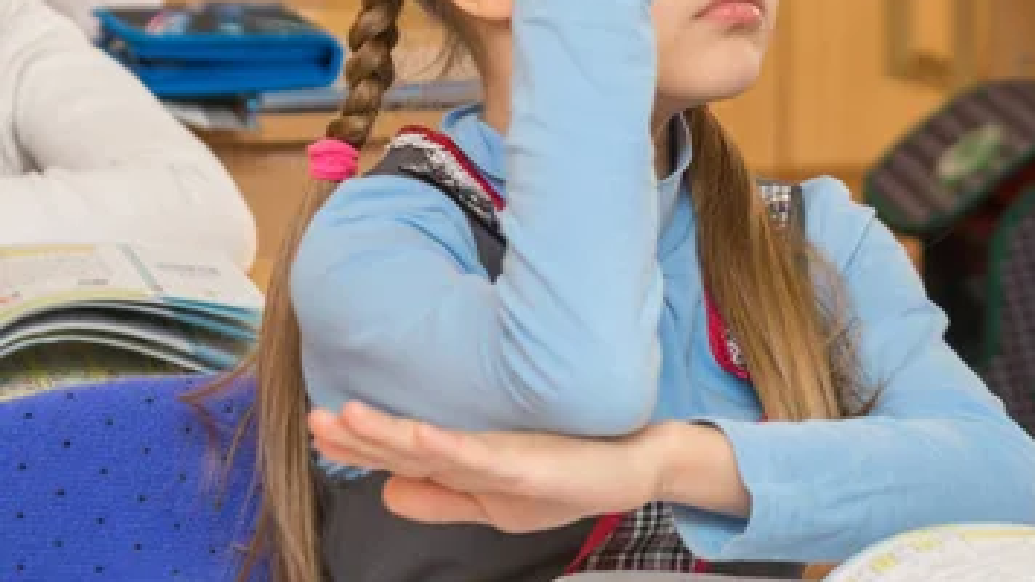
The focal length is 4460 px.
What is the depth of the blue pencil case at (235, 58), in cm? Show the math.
Endpoints: (101, 47), (344, 47)
True size ≈ 18.3 cm
Size in pixels = 344 - 101 = 243 px
Distance = focal length * true size / size in pixels = 4460 * 18.3 / 243 = 335.9 cm
